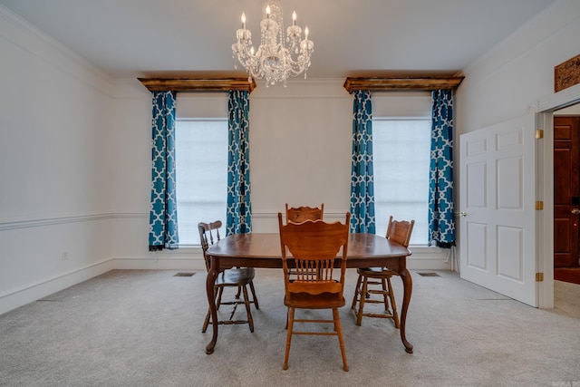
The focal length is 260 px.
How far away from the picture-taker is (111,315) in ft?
8.20

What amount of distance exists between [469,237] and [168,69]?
4898 mm

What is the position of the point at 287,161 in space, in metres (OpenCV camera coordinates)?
(-0.04, -0.51, 4.14)

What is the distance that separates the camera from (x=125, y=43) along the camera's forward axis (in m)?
3.18

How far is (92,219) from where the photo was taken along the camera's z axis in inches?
148

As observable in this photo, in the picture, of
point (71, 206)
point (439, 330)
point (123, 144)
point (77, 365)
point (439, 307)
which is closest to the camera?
point (77, 365)

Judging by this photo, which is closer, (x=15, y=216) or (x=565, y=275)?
(x=15, y=216)

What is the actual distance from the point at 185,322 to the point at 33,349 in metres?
1.07

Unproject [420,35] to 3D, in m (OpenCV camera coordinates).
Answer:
(1.53, -1.86, 3.01)

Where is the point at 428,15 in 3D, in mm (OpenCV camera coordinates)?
(1445, -1857, 2670)

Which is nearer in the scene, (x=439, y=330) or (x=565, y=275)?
(x=439, y=330)

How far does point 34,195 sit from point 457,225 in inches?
222

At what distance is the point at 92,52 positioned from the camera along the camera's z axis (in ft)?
11.1

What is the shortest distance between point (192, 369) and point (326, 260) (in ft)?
3.87

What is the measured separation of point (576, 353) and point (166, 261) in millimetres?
4641

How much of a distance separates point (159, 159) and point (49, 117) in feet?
4.31

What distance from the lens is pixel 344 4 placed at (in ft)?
8.23

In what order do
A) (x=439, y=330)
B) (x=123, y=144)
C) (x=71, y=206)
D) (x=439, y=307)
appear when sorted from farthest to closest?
(x=123, y=144)
(x=71, y=206)
(x=439, y=307)
(x=439, y=330)

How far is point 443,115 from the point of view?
397cm

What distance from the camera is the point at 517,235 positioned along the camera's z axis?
9.21ft

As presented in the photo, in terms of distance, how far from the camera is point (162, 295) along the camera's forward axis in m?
3.00

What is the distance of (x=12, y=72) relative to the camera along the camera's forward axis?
2695 mm

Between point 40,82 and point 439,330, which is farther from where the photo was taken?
point 40,82
